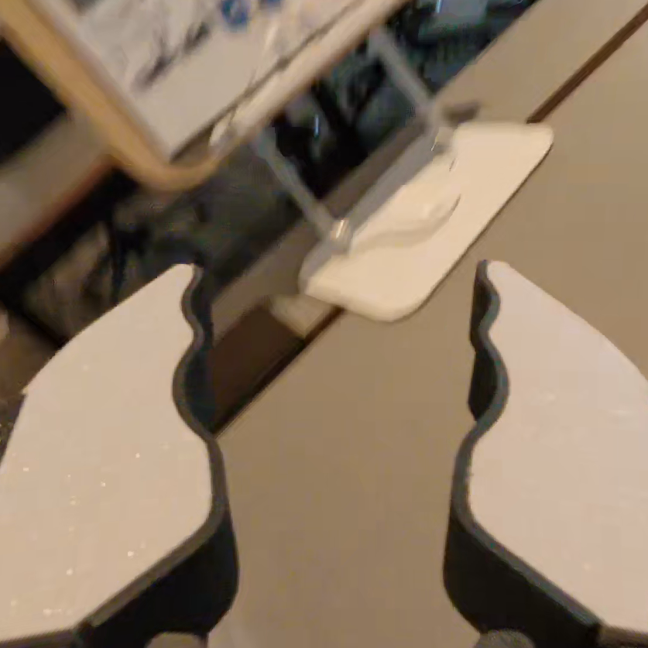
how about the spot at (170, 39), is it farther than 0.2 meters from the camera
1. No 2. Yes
2. Yes
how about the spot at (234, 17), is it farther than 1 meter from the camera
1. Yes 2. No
2. No
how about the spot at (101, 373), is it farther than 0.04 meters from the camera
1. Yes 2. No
1. Yes
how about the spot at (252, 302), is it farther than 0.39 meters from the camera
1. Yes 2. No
1. Yes
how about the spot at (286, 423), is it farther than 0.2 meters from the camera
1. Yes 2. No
1. Yes
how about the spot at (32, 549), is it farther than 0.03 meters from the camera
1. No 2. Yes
2. Yes
